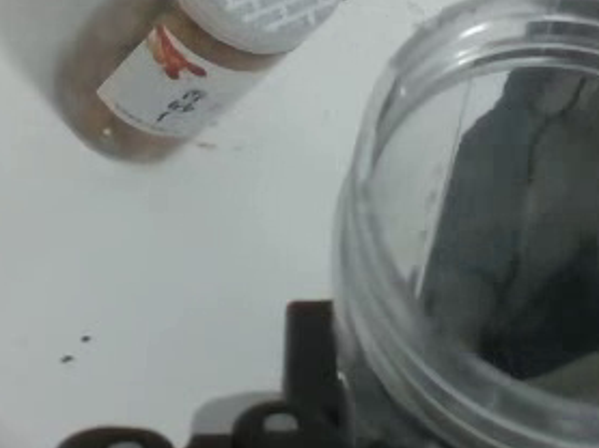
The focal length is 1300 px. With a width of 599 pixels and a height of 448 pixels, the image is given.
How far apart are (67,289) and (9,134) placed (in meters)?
0.06

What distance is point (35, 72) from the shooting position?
1.685 feet

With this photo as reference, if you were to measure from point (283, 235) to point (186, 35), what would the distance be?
13.0 cm

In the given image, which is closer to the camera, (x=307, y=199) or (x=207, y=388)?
(x=207, y=388)

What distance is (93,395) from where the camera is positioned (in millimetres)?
481

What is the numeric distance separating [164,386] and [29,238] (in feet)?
0.25

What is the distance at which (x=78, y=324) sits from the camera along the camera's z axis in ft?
1.60

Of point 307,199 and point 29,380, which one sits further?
point 307,199

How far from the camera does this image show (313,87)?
0.58 m

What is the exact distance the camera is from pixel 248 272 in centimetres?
53.2

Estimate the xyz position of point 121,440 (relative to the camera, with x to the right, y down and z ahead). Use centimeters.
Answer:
(-1.9, 2.4, 14.4)

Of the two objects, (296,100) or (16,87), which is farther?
(296,100)

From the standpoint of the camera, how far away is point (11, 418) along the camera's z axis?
18.21 inches

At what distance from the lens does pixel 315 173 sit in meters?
0.57

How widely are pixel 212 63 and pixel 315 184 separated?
0.13 meters

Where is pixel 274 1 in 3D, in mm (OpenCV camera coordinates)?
(-8, -74, 433)

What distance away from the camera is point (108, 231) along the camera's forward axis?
0.51m

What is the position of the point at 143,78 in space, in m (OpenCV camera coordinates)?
(-0.056, -0.052, 0.467)

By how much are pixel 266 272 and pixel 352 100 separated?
0.10 m

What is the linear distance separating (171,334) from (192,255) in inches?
1.39

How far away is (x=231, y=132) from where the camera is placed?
0.55 metres
